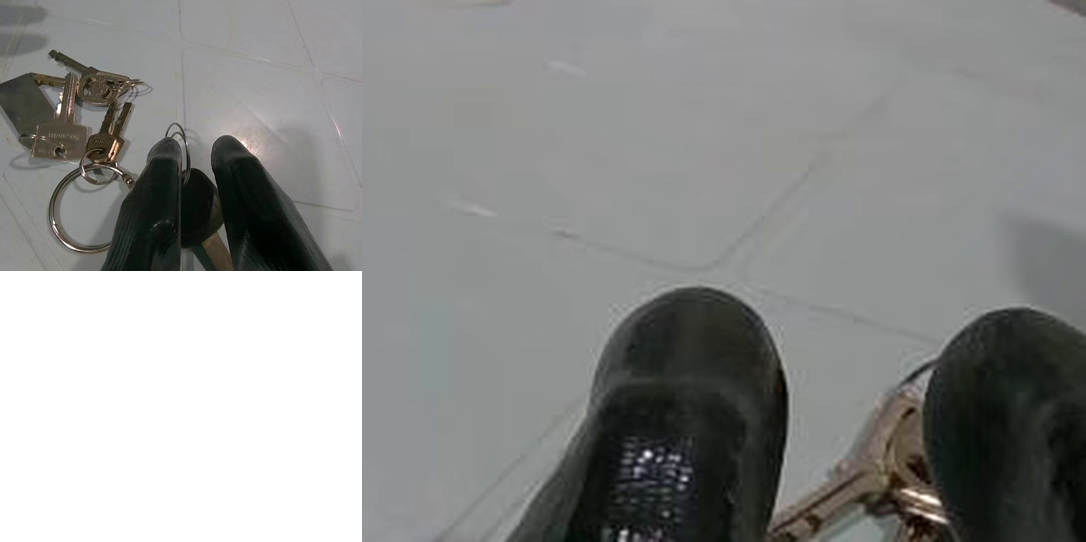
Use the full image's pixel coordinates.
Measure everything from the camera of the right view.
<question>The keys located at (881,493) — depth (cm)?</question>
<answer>19.9</answer>
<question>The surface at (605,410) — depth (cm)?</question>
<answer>7.7</answer>
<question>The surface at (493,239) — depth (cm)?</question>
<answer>25.7</answer>
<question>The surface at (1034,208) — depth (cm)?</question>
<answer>35.4</answer>
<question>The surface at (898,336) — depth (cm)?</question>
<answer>26.0</answer>
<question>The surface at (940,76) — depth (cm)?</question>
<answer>46.9</answer>
